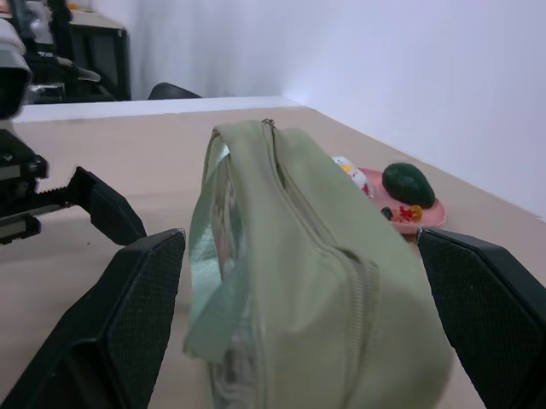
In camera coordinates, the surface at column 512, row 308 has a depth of 6.4 centimetres.
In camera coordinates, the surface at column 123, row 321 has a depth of 6.2 centimetres.
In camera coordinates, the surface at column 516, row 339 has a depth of 6.4 centimetres.
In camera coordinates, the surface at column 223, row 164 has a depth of 18.9 centimetres.
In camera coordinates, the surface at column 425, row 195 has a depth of 49.0 centimetres.
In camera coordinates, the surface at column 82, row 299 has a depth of 6.4 centimetres.
